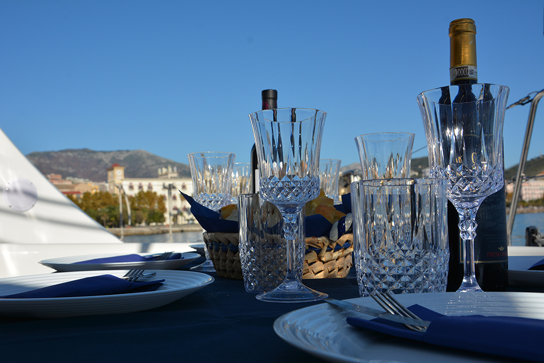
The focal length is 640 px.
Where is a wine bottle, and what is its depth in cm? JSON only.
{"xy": [490, 205], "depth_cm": 69.7}
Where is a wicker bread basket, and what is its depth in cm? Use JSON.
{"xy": [312, 257], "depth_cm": 82.1}
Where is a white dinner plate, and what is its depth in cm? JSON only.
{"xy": [117, 265], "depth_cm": 88.5}
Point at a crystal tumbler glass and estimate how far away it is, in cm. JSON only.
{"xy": [400, 235], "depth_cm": 61.8}
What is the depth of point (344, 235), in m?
0.814
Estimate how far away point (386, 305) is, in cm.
50.8
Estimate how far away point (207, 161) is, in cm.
104.7
